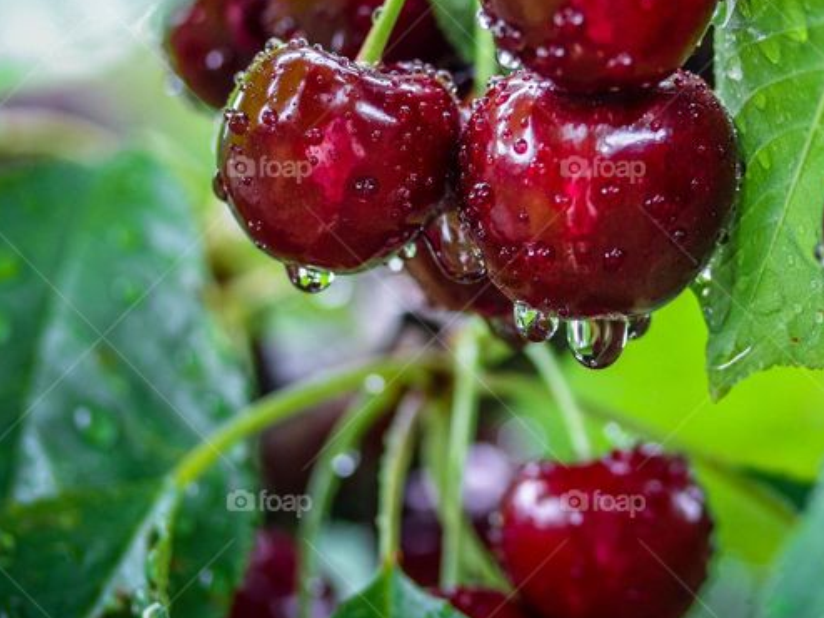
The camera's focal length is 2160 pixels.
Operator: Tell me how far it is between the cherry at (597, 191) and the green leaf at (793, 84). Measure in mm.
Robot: 21
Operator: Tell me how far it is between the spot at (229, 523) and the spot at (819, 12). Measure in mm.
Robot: 119
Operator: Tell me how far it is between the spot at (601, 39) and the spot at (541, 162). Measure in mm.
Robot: 14
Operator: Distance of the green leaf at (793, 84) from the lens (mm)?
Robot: 202
